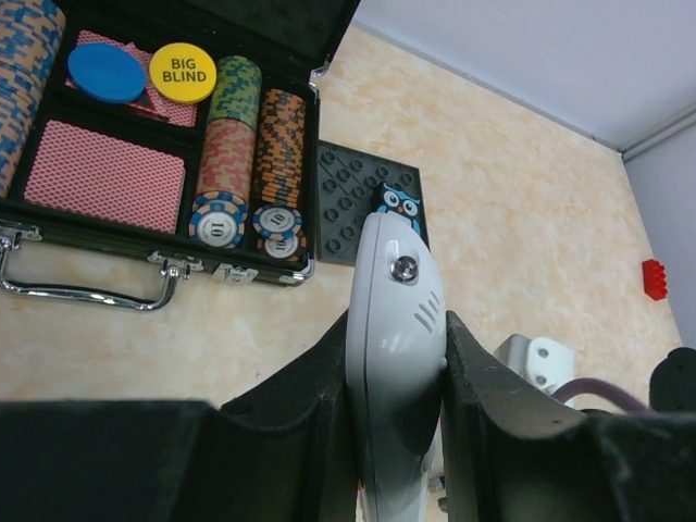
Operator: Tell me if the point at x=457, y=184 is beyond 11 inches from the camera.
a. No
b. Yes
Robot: b
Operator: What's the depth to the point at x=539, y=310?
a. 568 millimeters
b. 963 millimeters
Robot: a
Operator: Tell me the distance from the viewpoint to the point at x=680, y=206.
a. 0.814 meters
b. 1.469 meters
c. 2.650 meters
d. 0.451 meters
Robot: a
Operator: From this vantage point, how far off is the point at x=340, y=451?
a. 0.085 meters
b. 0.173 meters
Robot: a
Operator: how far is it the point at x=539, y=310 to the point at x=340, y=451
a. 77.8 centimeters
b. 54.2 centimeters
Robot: b
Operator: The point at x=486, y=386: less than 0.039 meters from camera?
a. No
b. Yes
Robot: a
